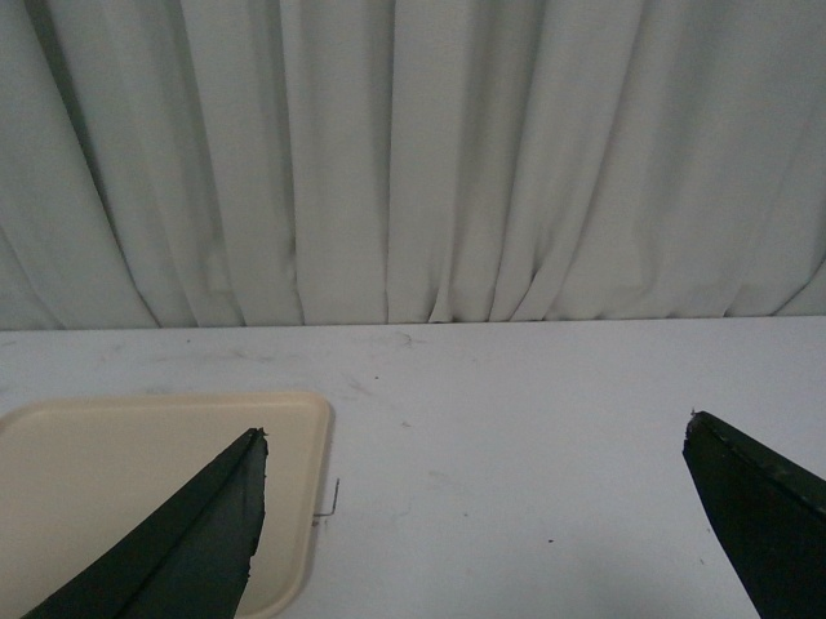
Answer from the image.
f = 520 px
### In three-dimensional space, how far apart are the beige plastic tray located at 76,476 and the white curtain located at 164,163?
29.1 centimetres

